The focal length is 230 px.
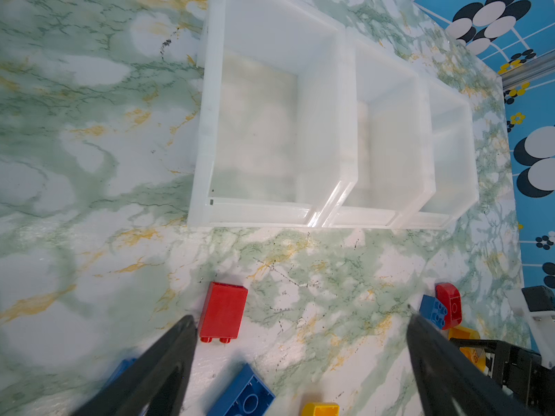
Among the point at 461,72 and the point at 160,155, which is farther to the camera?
the point at 461,72

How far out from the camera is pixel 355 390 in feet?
0.920

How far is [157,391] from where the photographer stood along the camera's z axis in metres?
0.084

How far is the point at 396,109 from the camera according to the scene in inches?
10.97

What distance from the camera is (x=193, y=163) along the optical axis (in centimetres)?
22.0

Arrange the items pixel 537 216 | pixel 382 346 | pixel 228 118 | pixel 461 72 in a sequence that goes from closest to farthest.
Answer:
pixel 228 118 < pixel 382 346 < pixel 461 72 < pixel 537 216

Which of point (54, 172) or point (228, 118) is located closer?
point (54, 172)

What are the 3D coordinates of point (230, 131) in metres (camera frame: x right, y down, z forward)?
(-0.045, -0.072, 0.234)

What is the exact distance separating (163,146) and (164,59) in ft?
0.245

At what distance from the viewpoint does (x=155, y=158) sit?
0.208m

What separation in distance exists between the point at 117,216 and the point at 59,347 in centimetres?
8.7

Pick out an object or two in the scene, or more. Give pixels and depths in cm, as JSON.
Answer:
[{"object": "red brick", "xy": [223, 311], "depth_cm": 21.0}]

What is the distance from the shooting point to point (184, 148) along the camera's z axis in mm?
217

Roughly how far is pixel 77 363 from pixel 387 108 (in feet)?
1.240

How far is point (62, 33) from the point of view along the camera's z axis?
0.612 feet

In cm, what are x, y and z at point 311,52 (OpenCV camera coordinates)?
(3.6, -15.1, 22.9)

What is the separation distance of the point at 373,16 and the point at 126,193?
0.416 metres

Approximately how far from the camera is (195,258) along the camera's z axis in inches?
8.57
